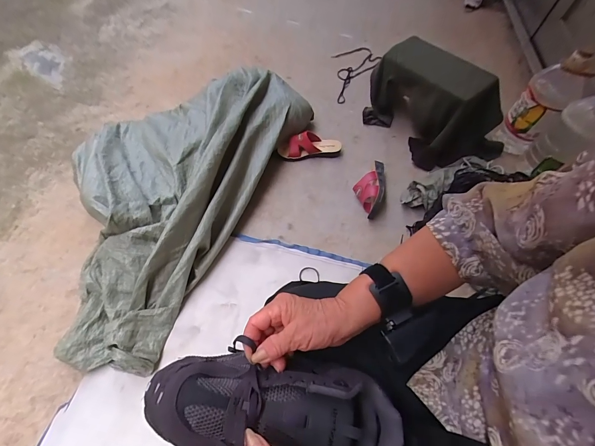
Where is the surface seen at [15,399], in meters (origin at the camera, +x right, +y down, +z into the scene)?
(-0.685, 0.429, 0.716)

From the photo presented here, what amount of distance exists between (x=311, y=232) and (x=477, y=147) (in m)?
0.721

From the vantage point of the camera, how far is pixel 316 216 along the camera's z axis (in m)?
1.017

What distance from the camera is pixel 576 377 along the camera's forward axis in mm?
179

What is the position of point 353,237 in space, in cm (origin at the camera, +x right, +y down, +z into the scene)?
(17.6, 4.5, 96.5)

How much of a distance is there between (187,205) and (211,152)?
17.6 cm

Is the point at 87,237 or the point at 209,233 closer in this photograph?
the point at 209,233

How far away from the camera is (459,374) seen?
0.328 m

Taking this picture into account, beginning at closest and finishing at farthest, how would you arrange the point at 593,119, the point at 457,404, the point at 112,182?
the point at 457,404
the point at 112,182
the point at 593,119

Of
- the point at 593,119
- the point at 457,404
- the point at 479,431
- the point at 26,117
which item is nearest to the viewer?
the point at 479,431

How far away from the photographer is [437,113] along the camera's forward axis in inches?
42.00

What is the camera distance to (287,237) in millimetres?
964

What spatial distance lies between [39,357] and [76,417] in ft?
0.648

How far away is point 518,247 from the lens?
278mm

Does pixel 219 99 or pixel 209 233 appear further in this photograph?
pixel 219 99

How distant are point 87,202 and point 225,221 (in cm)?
37.4

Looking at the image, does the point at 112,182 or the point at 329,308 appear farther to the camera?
the point at 112,182

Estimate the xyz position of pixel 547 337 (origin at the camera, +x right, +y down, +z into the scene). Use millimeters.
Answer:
(175, 80, 216)

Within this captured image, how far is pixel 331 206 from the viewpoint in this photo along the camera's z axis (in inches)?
41.11

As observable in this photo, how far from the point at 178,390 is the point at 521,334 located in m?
0.312

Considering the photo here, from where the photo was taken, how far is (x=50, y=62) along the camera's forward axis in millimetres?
1570

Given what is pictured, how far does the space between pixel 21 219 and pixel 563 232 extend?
1.396m

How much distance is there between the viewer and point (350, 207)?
41.03 inches
